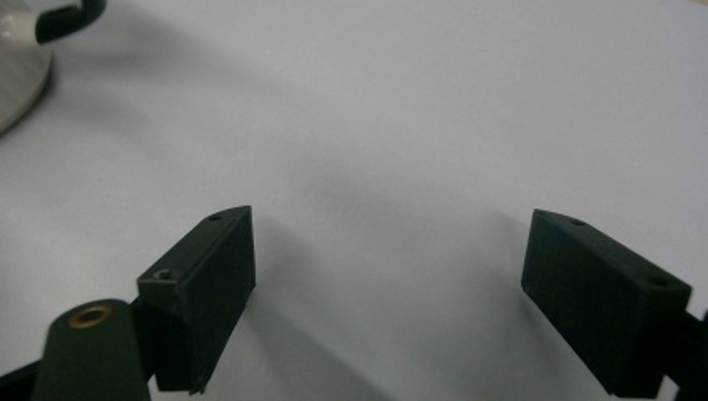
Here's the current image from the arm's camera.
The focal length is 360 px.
does the spot at pixel (161, 39) exceed 9 in in distance from the camera
Write 1 for yes and 0 for no.
=> 0
From the spot at pixel (309, 127), how far is the spot at pixel (298, 239)?
=> 1.7 in
What distance separates the spot at pixel (293, 226) from the camera?
=> 4.5 in
Estimate the camera's range to the spot at pixel (575, 299).
=> 2.9 in
please estimate depth for the spot at pixel (475, 149)
=> 5.1 in
Say whether the spot at pixel (298, 239) sits closer to the lens than the spot at pixel (309, 127) does. Write 1 for yes and 0 for no.
=> 1
